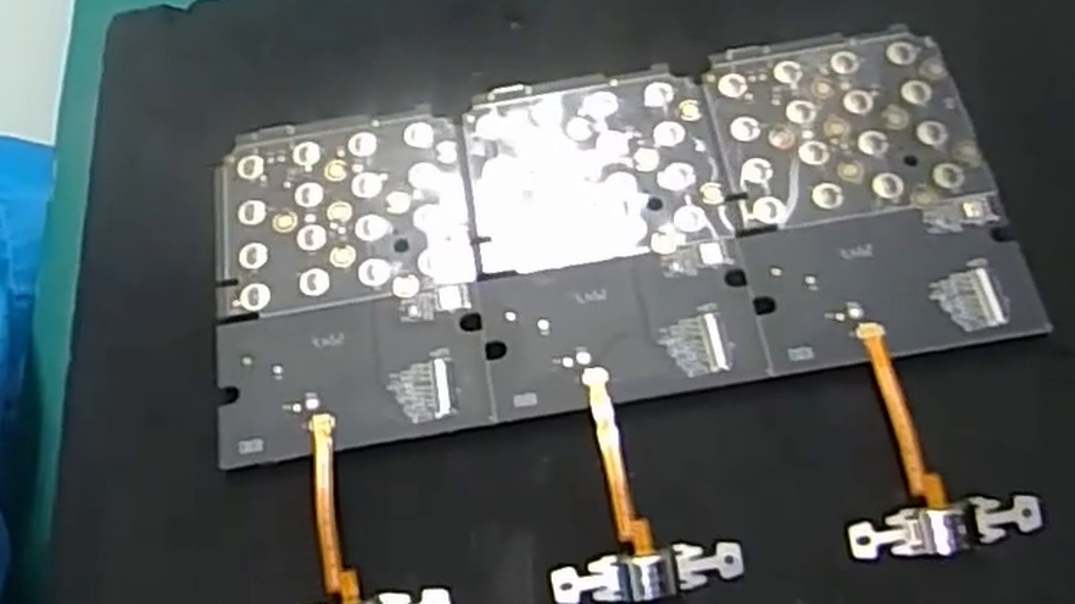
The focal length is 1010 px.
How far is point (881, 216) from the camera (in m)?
0.210
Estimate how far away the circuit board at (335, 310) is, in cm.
21.9
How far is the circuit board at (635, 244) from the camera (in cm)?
21.8
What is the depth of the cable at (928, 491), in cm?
19.4
